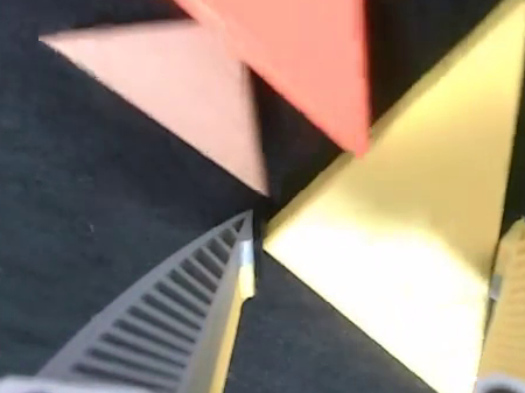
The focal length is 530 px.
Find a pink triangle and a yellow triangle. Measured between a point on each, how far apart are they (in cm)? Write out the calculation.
Pink triangle: pixel (172, 68), depth ≈ 9.6 cm
Yellow triangle: pixel (391, 234), depth ≈ 11.2 cm
Gap in the image plane ≈ 5.4 cm
Depth gap = 11.2 - 9.6 = 1.6 cm
Distance = √(gap in the image plane² + depth gap²) = √(5.4² + 1.6²) = 5.6 cm
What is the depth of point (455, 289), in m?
0.12
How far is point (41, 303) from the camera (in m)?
0.12
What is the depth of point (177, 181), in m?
0.11
